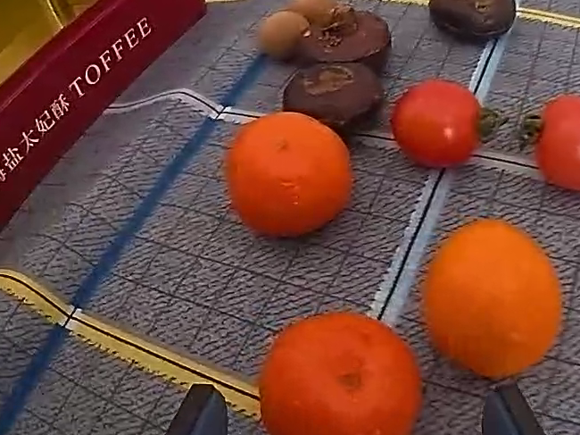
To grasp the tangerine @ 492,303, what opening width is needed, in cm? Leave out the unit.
3.7
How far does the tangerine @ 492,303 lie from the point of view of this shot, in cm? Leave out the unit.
12.6
